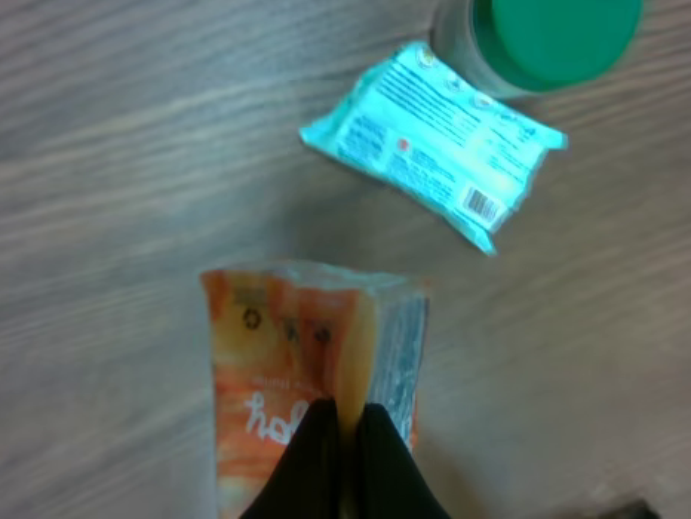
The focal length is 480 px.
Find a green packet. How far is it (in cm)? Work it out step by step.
Position in the image: (415, 128)
Opposite edges: (354, 86), (522, 196)
Size in the image = √((522 − 354)² + (196 − 86)²) = 201 px
True size ≈ 11.2 cm
Distance = focal length × true size / size in the image = 480 × 11.2 / 201 = 26.7 cm
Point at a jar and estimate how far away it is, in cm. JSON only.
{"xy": [531, 39], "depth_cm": 18.4}
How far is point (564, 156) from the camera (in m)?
0.293
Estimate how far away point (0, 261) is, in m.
0.259
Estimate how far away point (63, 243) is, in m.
0.262
